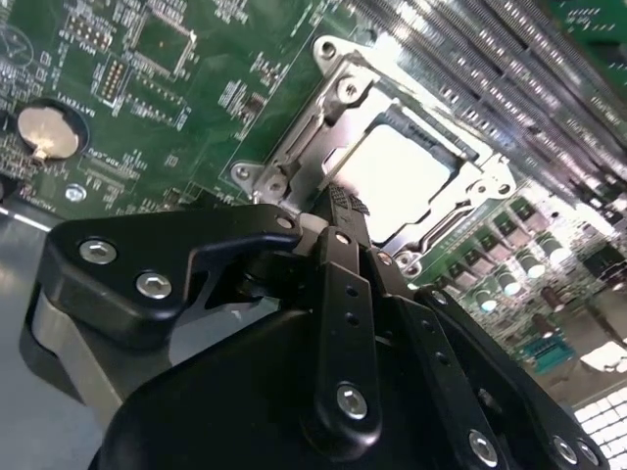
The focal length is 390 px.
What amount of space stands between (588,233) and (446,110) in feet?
0.33

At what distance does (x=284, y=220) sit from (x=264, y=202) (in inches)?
1.80

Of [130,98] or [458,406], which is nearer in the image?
[458,406]

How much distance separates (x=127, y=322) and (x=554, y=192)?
0.17 m

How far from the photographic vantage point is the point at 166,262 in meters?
0.08

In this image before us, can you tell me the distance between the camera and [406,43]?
0.13m

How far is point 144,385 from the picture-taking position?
2.31 inches

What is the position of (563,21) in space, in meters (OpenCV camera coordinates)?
(0.077, -0.065, 0.117)

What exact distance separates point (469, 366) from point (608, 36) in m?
0.10

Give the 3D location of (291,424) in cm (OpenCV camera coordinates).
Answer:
(-0.3, 3.1, 6.2)

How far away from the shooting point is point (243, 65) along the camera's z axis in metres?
0.13

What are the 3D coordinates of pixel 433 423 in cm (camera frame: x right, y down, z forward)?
(2.2, 3.4, 6.8)

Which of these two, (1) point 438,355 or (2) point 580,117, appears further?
(2) point 580,117

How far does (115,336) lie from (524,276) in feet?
0.63

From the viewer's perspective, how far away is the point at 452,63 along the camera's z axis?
13.1 centimetres

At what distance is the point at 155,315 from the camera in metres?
0.07

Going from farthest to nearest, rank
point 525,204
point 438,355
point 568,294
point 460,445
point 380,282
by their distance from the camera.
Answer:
point 568,294 → point 525,204 → point 380,282 → point 438,355 → point 460,445

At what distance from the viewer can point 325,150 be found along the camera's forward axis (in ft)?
0.47

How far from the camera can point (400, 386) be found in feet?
0.26

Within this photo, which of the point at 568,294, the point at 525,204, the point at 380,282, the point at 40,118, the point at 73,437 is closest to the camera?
the point at 380,282

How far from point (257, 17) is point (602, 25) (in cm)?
10.1

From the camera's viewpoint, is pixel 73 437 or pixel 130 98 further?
pixel 73 437

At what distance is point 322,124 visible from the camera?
0.14 metres
